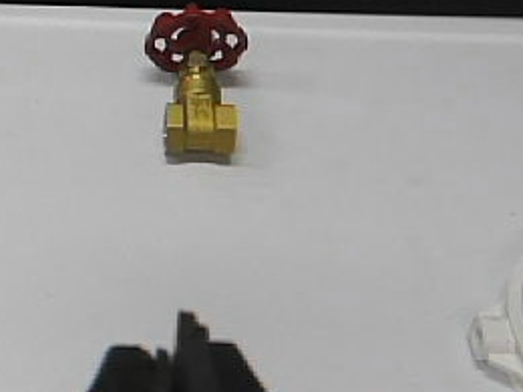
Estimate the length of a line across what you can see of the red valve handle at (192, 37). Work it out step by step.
Actual size ≈ 5.0 cm
Opposite edges: (147, 39), (245, 35)
Apparent size = √((245 - 147)² + (39 - 35)²) = 98 px
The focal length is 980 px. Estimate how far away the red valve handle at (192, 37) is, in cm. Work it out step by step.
Depth = focal length × actual size / apparent size = 980 × 5.0 / 98 = 50.0 cm
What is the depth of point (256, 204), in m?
0.463
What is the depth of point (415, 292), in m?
0.432
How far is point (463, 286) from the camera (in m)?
0.436
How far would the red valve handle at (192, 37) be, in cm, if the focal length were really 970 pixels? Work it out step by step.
Depth = focal length × actual size / apparent size = 970 × 5.0 / 98 = 49.5 cm
